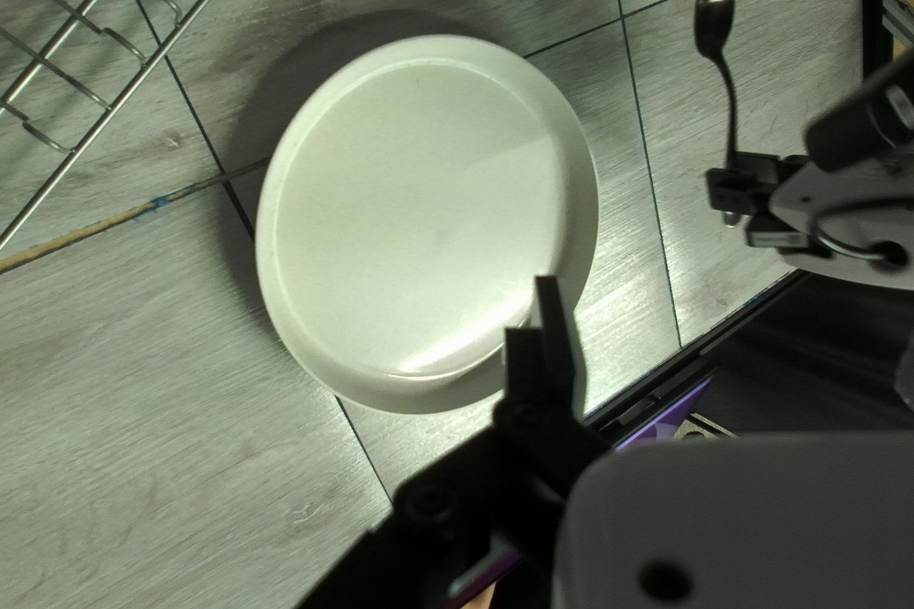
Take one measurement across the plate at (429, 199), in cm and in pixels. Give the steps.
True size ≈ 25.2 cm
Opposite edges: (299, 363), (548, 80)
Size in pixels = √((548 − 299)² + (363 − 80)²) = 377 px
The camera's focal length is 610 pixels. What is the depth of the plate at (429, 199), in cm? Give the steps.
Depth = focal length × true size ÷ size in pixels = 610 × 25.2 ÷ 377 = 40.8 cm
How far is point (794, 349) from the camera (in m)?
1.344
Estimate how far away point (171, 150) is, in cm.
32.7
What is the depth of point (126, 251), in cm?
32.8
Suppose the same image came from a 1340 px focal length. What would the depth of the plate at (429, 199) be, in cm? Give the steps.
Depth = focal length × true size ÷ size in pixels = 1340 × 25.2 ÷ 377 = 89.6 cm
